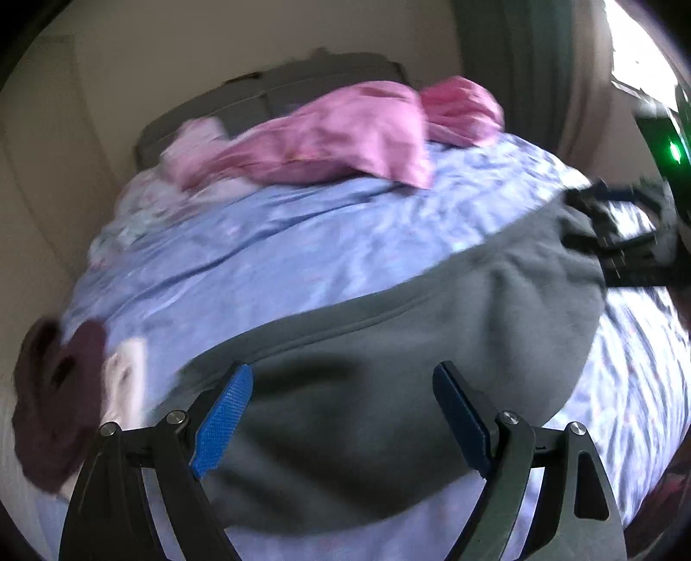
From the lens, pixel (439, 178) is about 0.47 metres away.
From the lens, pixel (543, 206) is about 0.33 metres away.
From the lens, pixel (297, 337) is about 0.21 metres away.
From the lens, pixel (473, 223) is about 0.38 metres away.
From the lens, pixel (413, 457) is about 0.15 metres away.
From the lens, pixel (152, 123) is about 1.15 metres away.
